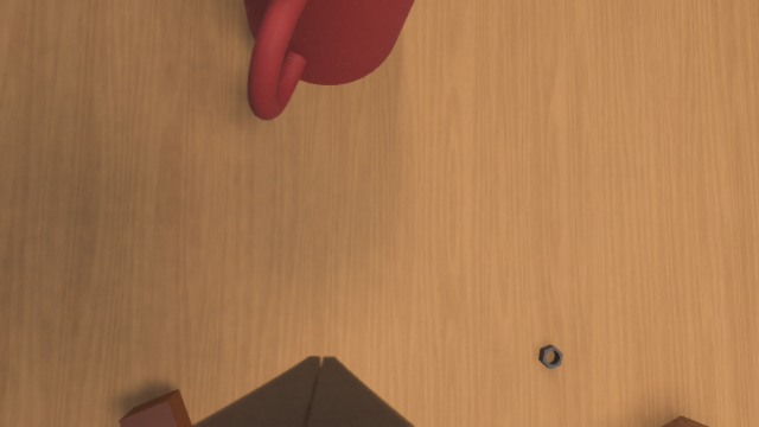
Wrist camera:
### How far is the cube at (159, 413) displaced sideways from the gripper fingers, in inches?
Taken left-right from the claw, the cube at (159, 413) is located 2.8 inches to the left.

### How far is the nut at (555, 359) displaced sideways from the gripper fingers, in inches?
Taken left-right from the claw, the nut at (555, 359) is located 4.1 inches to the right.

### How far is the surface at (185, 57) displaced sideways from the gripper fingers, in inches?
Taken left-right from the claw, the surface at (185, 57) is located 2.9 inches to the left.

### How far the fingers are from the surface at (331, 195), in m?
Distance from the claw tips to the surface at (331, 195) is estimated at 0.125 metres.

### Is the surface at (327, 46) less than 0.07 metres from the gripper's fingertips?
Nope.

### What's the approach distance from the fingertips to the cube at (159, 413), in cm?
In the pointing direction, the distance still to close between the jaws and the cube at (159, 413) is 7.2 centimetres.

